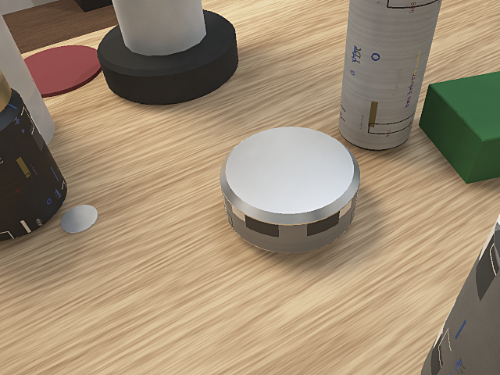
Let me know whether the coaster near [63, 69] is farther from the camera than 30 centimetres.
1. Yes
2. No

1

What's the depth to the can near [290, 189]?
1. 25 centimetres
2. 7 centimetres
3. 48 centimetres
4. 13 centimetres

1

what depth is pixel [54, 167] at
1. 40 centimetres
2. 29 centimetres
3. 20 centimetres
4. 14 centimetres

2

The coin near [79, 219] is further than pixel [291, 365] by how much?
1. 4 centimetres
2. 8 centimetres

2

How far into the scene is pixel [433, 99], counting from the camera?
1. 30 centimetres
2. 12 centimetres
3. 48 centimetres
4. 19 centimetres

1

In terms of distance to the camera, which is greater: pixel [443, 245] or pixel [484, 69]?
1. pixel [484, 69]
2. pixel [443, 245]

1

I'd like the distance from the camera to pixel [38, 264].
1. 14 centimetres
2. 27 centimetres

2

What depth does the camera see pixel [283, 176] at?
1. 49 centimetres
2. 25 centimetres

2

